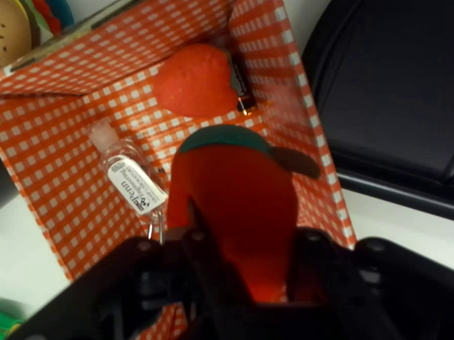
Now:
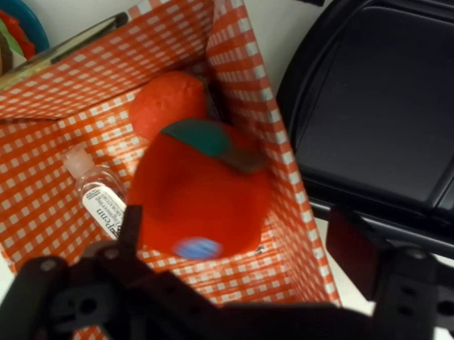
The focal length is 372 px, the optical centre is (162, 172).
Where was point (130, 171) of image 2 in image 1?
[152, 145]
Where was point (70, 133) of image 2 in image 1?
[94, 108]
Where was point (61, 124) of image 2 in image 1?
[85, 100]
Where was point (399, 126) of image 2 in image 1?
[420, 95]
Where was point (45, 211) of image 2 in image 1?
[74, 182]
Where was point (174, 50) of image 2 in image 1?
[199, 21]
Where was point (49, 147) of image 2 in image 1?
[75, 121]
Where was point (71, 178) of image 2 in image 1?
[96, 151]
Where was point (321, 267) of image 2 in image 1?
[344, 227]
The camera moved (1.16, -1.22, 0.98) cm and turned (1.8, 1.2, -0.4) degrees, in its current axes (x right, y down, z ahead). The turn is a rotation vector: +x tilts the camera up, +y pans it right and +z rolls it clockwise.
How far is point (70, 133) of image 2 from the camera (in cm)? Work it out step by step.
Match in image 1: (94, 108)
Lens distortion: small
With the camera's turn undone = (94, 108) rotated by (-1.8, -1.2, 0.4) degrees = (87, 119)
Disparity in x = 87 − 70 = 17 px
Pixels from centre = 87 − 162 = -75 px
Depth = (focal length × move right − pixels from centre × move ahead) ÷ disparity = (372 × 1.16 − (-75) × 0.98) ÷ 17 = (431.52 − (-73.5)) ÷ 17 = 505.02 ÷ 17 = 29.7 cm
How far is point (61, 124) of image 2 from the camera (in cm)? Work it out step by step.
Match in image 1: (85, 100)
Lens distortion: small
With the camera's turn undone = (85, 100) rotated by (-1.8, -1.2, 0.4) degrees = (78, 111)
Disparity in x = 78 − 61 = 17 px
Pixels from centre = 78 − 162 = -84 px
Depth = (focal length × move right − pixels from centre × move ahead) ÷ disparity = (372 × 1.16 − (-84) × 0.98) ÷ 17 = (431.52 − (-82.32)) ÷ 17 = 513.84 ÷ 17 = 30.2 cm
